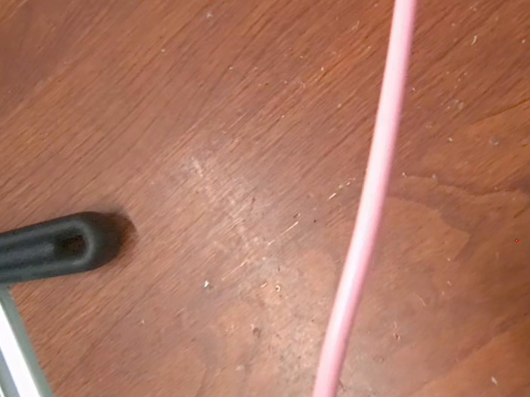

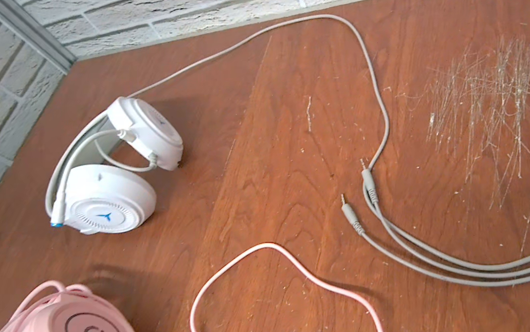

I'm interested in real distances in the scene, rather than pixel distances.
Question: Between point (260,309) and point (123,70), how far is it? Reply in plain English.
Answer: Around 55.3 cm.

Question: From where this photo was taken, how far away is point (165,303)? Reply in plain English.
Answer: It's about 36.9 cm away.

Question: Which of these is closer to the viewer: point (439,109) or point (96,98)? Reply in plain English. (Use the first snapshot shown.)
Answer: Point (439,109) is nearer the lens.

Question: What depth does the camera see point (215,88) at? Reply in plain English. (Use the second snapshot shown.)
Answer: Close to 52.8 cm.

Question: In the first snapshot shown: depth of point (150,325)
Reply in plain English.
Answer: I'd say 21.9 cm.

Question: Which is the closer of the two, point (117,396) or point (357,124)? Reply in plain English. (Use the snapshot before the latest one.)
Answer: point (357,124)

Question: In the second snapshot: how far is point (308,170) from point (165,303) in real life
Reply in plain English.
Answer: They're about 20.9 cm apart.

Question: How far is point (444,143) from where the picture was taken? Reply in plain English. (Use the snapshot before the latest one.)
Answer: 17.3 cm, roughly.

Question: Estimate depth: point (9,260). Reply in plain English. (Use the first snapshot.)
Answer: I'd estimate 22.9 cm.

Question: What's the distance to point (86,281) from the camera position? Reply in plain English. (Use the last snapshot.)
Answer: 44.6 cm or so.

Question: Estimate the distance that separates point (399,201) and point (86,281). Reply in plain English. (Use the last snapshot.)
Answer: My estimate is 39.7 cm.

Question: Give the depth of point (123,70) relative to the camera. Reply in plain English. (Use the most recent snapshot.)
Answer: The depth is 69.9 cm.

